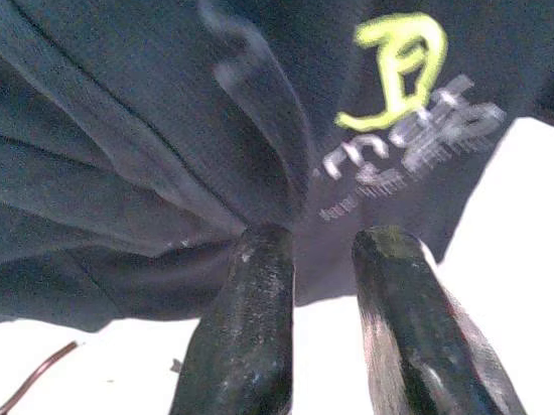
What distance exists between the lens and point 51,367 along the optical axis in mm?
1022

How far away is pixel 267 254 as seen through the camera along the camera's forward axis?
0.08 metres

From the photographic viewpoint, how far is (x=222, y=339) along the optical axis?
0.198 ft

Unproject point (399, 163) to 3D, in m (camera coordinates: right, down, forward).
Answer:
(0.091, -0.032, 0.298)

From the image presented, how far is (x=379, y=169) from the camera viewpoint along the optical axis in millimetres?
298

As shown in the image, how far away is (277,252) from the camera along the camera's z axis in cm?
8.0

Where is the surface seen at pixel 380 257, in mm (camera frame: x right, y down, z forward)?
(19, 9, 74)

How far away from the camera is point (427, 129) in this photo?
272mm

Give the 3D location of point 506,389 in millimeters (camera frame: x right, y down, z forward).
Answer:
(33, 26, 56)

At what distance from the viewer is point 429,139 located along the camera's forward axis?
285 mm

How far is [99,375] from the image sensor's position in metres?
0.97

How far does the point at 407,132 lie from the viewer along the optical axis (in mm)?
266
